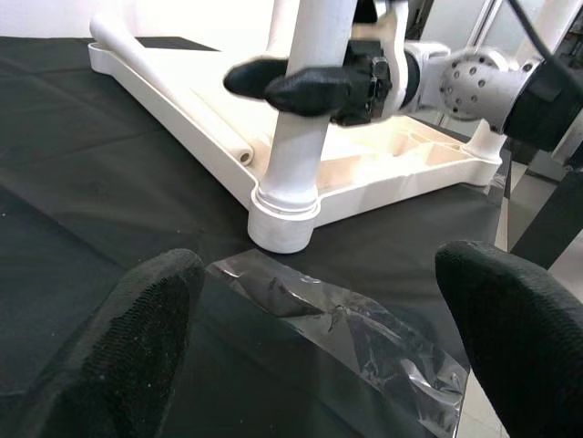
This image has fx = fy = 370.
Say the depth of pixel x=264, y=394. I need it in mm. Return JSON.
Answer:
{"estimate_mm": 206}
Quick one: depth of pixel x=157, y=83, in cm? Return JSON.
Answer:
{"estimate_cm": 46.4}
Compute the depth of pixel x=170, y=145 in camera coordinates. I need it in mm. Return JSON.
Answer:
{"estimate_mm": 411}
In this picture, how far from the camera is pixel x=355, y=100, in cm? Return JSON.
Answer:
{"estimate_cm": 24.7}
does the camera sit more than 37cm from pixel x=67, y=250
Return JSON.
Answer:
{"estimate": false}
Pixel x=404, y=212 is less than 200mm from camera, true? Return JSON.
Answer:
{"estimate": false}
